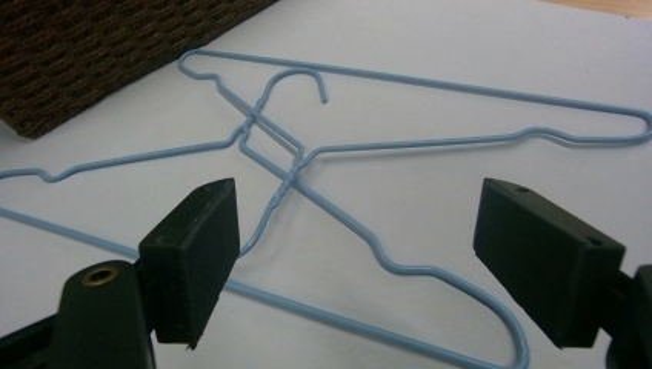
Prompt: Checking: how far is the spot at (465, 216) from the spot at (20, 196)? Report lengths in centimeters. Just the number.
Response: 32.5

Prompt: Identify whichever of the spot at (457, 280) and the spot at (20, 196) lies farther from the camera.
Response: spot at (20, 196)

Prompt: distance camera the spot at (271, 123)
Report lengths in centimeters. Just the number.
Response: 25.3

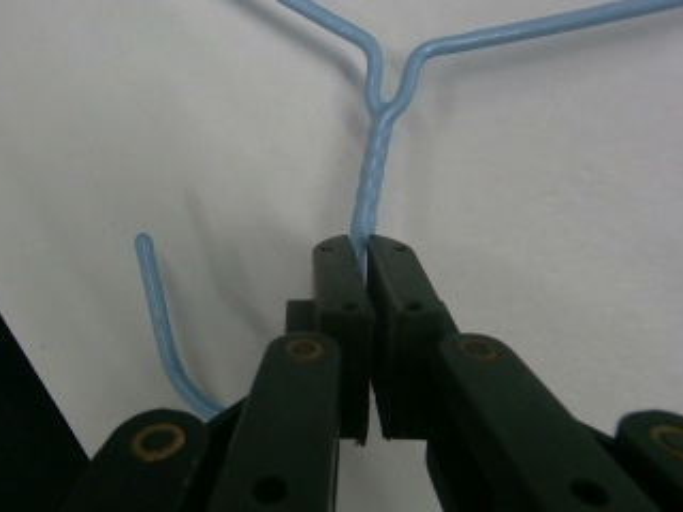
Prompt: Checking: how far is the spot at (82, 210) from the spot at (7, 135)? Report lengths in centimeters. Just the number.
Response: 3.5

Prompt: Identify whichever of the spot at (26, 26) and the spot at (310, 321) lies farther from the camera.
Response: spot at (26, 26)

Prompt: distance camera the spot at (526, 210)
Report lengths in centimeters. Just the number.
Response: 13.3

